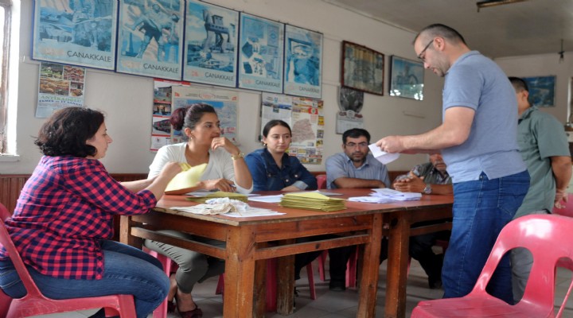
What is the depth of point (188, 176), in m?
2.455
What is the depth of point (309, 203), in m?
2.311
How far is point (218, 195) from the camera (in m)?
2.470
